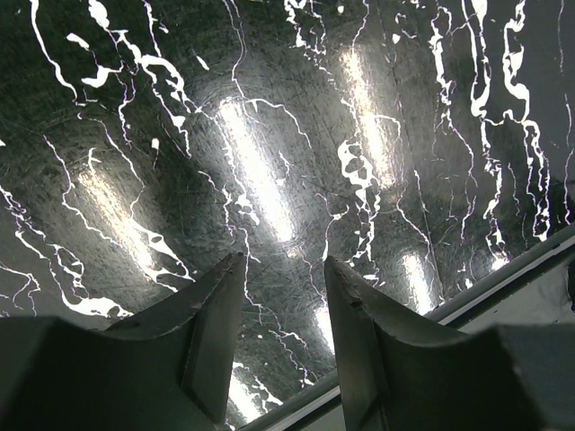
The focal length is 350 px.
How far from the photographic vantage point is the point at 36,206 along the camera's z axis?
0.700ft

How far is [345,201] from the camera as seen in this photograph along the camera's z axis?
28.4cm

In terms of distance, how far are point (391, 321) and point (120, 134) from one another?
0.202 metres

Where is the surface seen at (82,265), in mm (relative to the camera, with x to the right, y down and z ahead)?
(-138, 31, 232)

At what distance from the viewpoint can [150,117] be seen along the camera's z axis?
0.219m

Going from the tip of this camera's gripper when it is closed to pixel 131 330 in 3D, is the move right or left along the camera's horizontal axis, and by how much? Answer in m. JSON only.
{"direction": "left", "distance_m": 0.028}

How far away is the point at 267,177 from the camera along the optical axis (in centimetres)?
25.7

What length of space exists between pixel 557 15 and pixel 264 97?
27.1cm

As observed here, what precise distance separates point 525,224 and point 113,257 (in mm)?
390

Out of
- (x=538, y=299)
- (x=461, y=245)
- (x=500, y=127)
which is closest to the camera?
(x=500, y=127)

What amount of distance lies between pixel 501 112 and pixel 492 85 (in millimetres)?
28

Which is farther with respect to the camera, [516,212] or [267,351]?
[516,212]

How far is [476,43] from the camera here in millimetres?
281

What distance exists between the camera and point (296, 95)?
0.246 metres

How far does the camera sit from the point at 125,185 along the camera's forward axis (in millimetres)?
226

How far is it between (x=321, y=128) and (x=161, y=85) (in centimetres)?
11.3

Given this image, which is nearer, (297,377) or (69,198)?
(69,198)

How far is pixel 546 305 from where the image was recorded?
0.415 metres

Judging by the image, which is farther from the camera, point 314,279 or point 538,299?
point 538,299

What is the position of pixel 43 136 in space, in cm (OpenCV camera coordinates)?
(-14.4, -4.9, 20.4)

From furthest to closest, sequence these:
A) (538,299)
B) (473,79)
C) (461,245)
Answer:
(538,299)
(461,245)
(473,79)

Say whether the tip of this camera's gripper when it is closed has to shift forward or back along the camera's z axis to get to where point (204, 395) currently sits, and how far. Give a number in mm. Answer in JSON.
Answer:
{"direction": "back", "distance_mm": 61}

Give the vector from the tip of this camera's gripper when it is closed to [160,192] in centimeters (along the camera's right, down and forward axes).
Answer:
(-8.4, -3.7, 8.6)

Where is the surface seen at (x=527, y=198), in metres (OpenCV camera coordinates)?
(0.244, -0.020, 0.354)

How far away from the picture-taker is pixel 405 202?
0.305 metres

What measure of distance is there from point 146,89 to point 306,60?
10.8 centimetres

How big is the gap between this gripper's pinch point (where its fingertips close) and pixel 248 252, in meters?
0.124
